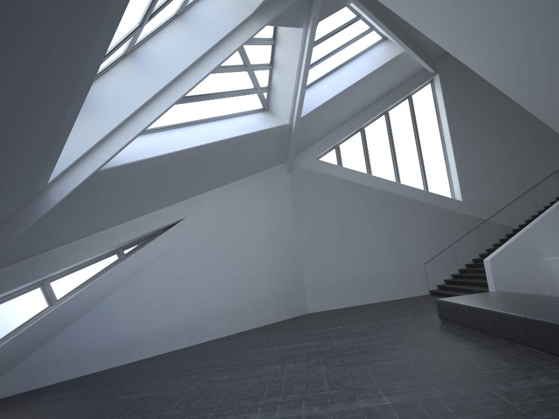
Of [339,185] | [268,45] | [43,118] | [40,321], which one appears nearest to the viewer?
[43,118]

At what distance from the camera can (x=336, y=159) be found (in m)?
20.6

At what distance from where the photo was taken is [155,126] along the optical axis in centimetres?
1329

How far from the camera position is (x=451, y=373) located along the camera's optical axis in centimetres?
652

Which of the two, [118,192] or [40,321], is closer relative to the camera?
[40,321]

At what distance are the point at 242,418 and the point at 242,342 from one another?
7.06m

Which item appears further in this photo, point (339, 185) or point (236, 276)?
point (339, 185)

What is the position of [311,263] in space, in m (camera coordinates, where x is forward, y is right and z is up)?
(19.04, 1.28, -2.12)

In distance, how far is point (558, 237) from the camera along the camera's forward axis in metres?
14.4

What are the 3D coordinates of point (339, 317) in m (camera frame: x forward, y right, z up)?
(15.73, 1.94, -3.50)

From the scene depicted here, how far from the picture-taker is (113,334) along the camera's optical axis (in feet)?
37.6

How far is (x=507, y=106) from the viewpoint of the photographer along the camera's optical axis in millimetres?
22374

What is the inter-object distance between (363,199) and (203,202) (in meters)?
7.56

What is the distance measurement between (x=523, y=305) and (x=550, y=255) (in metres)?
7.17

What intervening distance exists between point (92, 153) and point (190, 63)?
302 cm

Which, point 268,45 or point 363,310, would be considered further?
point 363,310

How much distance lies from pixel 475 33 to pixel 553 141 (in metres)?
13.1

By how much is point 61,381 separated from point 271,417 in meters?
6.56

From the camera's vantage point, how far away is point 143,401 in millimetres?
7314

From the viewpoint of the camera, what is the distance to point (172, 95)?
36.2ft

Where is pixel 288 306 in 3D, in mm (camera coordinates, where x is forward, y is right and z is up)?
(17677, 329, -3538)

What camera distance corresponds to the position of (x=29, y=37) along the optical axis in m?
3.04

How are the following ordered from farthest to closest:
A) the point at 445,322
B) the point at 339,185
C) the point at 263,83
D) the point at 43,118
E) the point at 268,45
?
the point at 339,185
the point at 263,83
the point at 268,45
the point at 445,322
the point at 43,118
